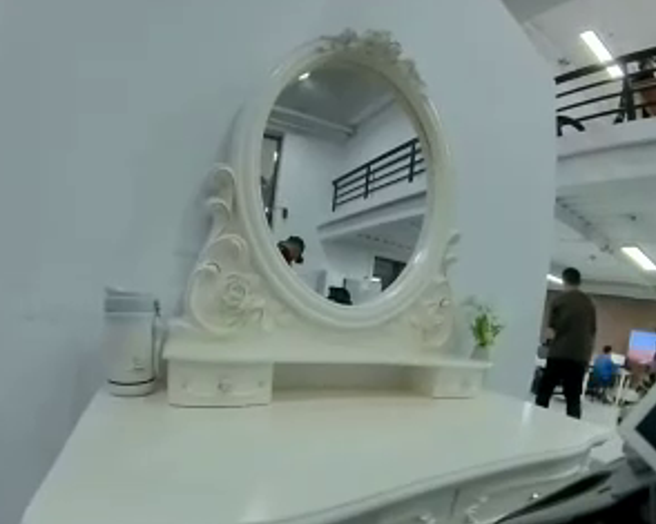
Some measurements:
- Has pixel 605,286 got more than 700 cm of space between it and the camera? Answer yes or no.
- no
